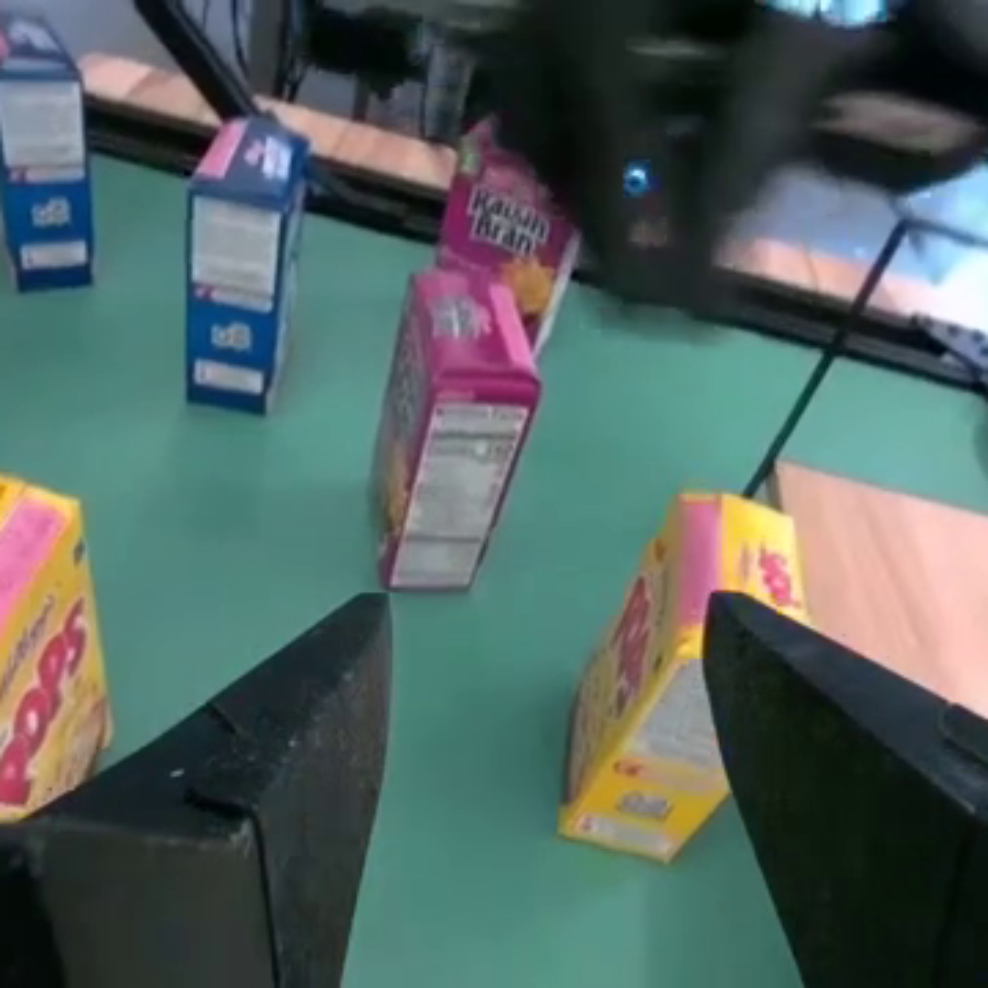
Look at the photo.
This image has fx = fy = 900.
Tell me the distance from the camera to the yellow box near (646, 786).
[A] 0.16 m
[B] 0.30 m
B
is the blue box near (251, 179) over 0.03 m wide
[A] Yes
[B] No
A
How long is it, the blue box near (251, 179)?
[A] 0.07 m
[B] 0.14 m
B
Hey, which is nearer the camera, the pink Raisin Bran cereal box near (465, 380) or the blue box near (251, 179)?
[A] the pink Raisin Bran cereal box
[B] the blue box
A
